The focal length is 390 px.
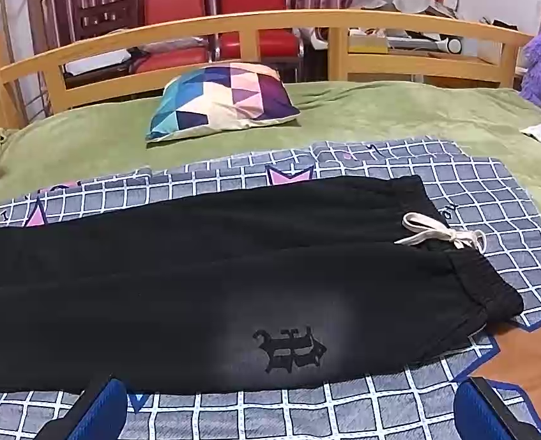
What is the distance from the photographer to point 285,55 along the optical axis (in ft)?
6.18

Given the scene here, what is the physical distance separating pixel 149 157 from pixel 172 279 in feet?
1.55

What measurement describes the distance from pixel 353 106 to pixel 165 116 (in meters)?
0.49

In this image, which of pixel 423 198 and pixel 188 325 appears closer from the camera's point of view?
pixel 188 325

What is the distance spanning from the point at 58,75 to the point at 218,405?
120.1 cm

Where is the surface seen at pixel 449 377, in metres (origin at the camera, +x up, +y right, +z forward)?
(-0.155, 0.181, 0.343)

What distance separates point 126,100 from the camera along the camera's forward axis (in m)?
1.19

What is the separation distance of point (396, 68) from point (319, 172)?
0.76 meters

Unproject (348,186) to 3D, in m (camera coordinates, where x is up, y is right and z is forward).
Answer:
(0.053, 0.120, 0.604)

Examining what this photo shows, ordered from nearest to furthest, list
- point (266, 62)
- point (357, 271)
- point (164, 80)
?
point (357, 271) → point (164, 80) → point (266, 62)

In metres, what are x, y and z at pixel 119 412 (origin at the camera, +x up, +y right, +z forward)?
(-0.056, -0.046, 0.101)

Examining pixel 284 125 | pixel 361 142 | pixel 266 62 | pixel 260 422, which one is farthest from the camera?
pixel 266 62

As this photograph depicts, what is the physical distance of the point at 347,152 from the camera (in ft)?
2.52

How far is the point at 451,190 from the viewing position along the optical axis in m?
0.62

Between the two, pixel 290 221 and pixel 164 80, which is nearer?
pixel 290 221

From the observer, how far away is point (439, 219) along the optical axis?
1.737 ft

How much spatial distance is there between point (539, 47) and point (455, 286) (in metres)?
1.14

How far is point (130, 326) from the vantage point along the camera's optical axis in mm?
404

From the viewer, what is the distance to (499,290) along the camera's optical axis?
39.0 cm

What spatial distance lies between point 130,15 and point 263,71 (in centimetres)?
159.7

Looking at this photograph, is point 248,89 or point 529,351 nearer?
point 529,351

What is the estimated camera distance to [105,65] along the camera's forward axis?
1843 millimetres

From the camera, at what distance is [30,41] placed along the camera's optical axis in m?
2.16
